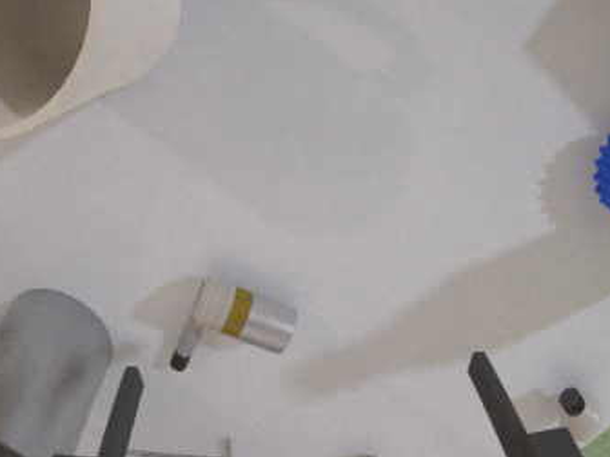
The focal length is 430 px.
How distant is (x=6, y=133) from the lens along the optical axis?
97mm

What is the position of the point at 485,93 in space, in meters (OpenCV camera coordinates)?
(0.082, -0.064, 0.183)

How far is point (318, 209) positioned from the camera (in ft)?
0.676

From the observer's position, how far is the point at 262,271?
0.721 ft

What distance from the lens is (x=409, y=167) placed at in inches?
7.80

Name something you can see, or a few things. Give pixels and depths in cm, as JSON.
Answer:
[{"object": "mug", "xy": [33, 6], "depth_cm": 14.6}, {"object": "battery", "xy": [244, 316], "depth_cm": 20.3}]

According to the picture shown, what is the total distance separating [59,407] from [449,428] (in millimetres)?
264

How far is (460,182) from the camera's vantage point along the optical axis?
202mm

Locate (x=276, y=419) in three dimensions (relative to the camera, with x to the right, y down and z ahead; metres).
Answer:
(-0.018, 0.129, 0.272)

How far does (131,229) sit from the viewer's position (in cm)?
20.5

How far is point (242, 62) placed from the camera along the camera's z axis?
17.4cm

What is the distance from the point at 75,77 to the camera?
9.3 centimetres
